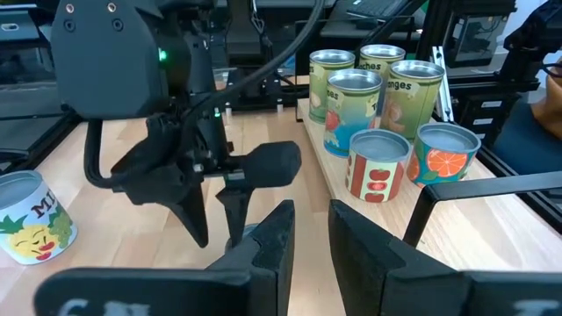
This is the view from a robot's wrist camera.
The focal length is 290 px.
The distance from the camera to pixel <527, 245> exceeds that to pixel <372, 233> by 190 mm.
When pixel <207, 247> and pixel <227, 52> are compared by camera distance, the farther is pixel <227, 52>.
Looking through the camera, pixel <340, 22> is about 930 mm away.
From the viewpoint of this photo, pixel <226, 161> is 261 mm away.
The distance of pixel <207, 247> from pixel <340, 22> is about 865 mm.
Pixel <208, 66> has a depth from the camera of 246 mm.
